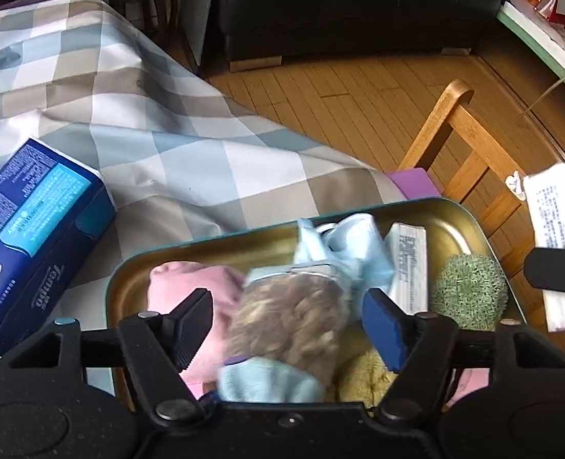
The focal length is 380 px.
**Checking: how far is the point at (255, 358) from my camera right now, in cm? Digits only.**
17.8

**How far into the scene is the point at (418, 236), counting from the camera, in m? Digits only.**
0.262

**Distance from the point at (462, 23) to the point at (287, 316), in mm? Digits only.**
1281

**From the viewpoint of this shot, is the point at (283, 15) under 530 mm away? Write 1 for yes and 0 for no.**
0

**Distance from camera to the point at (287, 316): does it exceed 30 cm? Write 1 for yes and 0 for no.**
0

